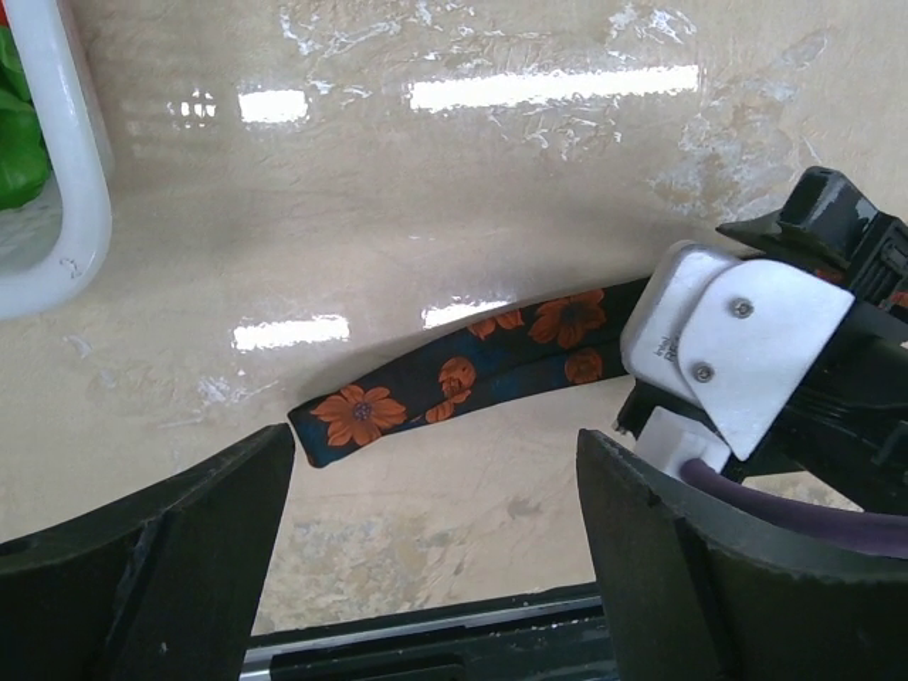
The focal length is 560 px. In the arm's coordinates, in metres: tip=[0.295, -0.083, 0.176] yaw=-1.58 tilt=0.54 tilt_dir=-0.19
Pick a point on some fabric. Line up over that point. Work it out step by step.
Fabric: at (556, 344)
Spot straight below the gripper: (412, 299)
Gap right in the picture ≈ 0.080 m
Gap up in the picture ≈ -0.025 m
Picture right, in the arm's axes = (cos(yaw), sin(yaw)) = (cos(-1.58), sin(-1.58)) = (-0.009, -1.000)
Picture up, in the arm's axes = (-sin(yaw), cos(yaw)) = (1.000, -0.009)
Move = gap right · picture right + gap up · picture up = 0.080 · (-0.009, -1.000) + (-0.025) · (1.000, -0.009) = (-0.026, -0.080) m
Goal = tip + move = (0.295, -0.083) + (-0.026, -0.080) = (0.269, -0.163) m
Distance to move = √((-0.026)² + (-0.080)²) = 0.084 m
Already lined up (within 0.02 m)? 0.084 ≥ 0.02, so no
